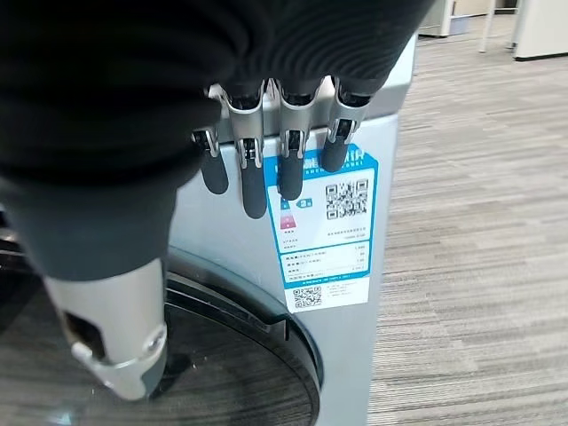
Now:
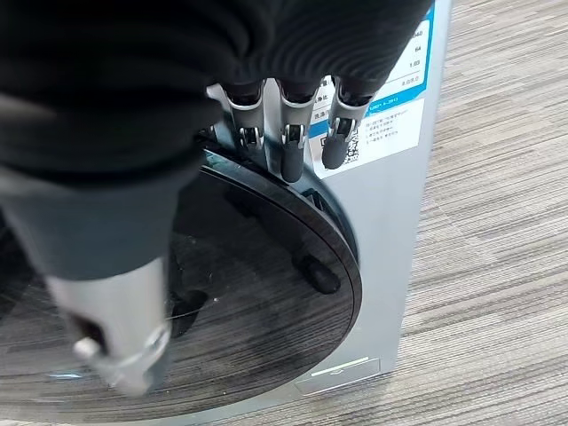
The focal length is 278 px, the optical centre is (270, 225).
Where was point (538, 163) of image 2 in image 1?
[528, 277]
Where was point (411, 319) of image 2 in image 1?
[386, 416]
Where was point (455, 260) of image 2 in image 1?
[438, 361]
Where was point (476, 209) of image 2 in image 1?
[464, 311]
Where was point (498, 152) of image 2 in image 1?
[492, 258]
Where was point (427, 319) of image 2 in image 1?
[402, 420]
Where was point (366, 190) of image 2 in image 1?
[332, 315]
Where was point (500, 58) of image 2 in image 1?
[506, 166]
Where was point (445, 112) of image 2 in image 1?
[445, 209]
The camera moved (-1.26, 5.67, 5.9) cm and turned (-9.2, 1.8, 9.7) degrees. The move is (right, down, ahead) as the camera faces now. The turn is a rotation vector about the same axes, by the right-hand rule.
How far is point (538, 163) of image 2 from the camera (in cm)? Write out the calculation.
Match in image 1: (528, 277)
Lens distortion: small
Without the rotation = (528, 277) rotated by (9.2, -1.8, -9.7) degrees = (512, 189)
Disparity in x = 512 − 538 = -26 px
Pixels from centre = 512 − 270 = 242 px
Depth = (focal length × move right − pixels from centre × move ahead) ÷ disparity = (278 × (-1.26) − 242 × 5.9) ÷ (-26) = (-350.28 − 1427.8) ÷ (-26) = -1778.08 ÷ (-26) = 68.4 cm
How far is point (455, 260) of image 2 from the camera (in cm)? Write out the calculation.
Match in image 1: (438, 361)
Lens distortion: small
Without the rotation = (438, 361) rotated by (9.2, -1.8, -9.7) degrees = (433, 281)
Disparity in x = 433 − 455 = -22 px
Pixels from centre = 433 − 270 = 163 px
Depth = (focal length × move right − pixels from centre × move ahead) ÷ disparity = (278 × (-1.26) − 163 × 5.9) ÷ (-22) = (-350.28 − 961.7) ÷ (-22) = -1311.98 ÷ (-22) = 59.6 cm
